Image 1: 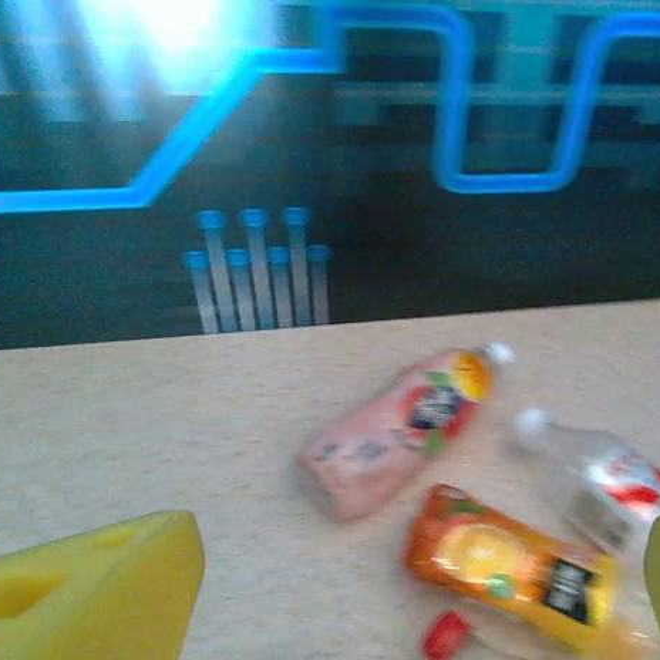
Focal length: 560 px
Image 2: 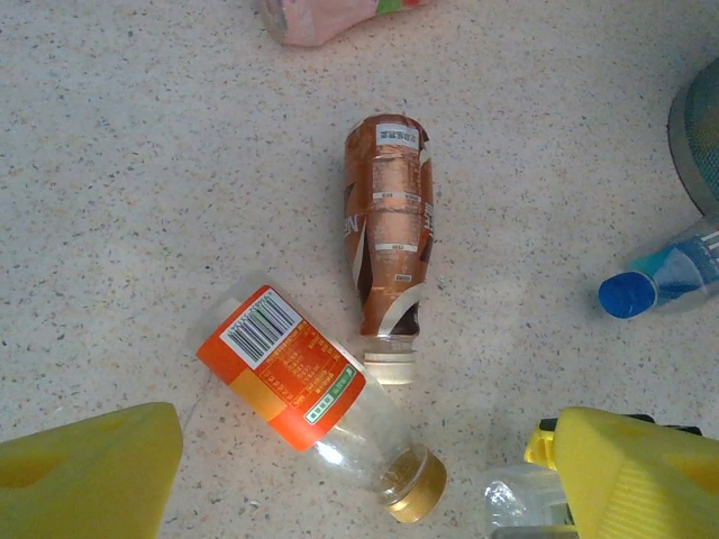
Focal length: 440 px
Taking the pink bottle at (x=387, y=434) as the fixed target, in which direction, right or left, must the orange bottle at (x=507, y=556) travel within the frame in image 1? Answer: Left
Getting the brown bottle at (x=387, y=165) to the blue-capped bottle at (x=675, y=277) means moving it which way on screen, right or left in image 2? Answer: Right
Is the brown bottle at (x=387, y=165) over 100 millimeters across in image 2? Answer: No
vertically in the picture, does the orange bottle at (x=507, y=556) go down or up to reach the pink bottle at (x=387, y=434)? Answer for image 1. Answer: Up
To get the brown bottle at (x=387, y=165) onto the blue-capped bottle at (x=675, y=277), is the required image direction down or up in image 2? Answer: Down
